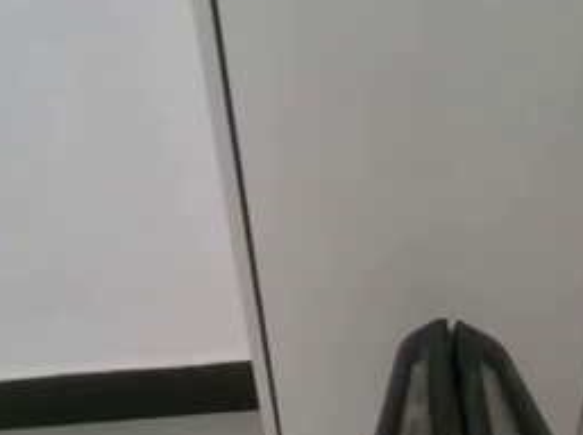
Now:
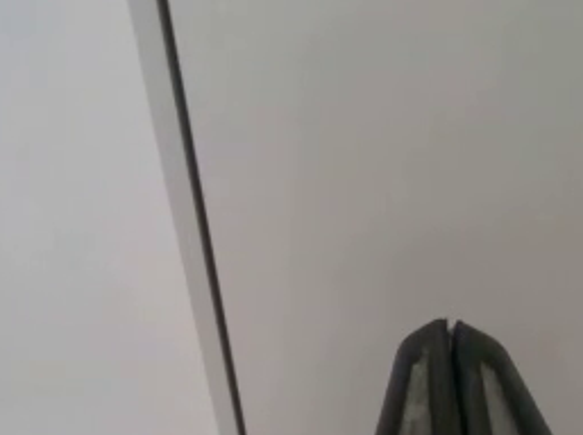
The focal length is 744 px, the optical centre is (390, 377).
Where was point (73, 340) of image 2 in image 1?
[110, 253]
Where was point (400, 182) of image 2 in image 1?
[376, 54]
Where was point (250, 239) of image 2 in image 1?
[271, 95]
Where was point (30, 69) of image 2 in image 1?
[83, 11]
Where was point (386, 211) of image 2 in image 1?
[367, 77]
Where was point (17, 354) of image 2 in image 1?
[61, 265]
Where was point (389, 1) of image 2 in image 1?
out of view
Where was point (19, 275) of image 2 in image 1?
[66, 192]
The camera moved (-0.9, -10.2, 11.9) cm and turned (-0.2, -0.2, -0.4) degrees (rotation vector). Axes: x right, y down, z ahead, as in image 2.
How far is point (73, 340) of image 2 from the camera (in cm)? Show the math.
In image 1: (110, 253)
Lens distortion: small
With the camera's turn undone = (110, 253) rotated by (0.2, 0.2, 0.4) degrees = (114, 249)
Parallax in y = 249 − 340 = -91 px
Pixels from centre = 249 − 377 = -128 px
Depth = (focal length × move down − pixels from centre × move ahead) / parallax = (744 × (-10.2) − (-128) × 11.9) / (-91) = (-7588.8 − (-1523.2)) / (-91) = -6065.6 / (-91) = 66.7 cm
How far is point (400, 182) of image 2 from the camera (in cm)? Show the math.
In image 1: (376, 54)
Lens distortion: small
With the camera's turn undone = (376, 54) rotated by (0.2, 0.2, 0.4) degrees = (381, 51)
Parallax in y = 51 − 182 = -131 px
Pixels from centre = 51 − 377 = -326 px
Depth = (focal length × move down − pixels from centre × move ahead) / parallax = (744 × (-10.2) − (-326) × 11.9) / (-131) = (-7588.8 − (-3879.4)) / (-131) = -3709.4 / (-131) = 28.3 cm
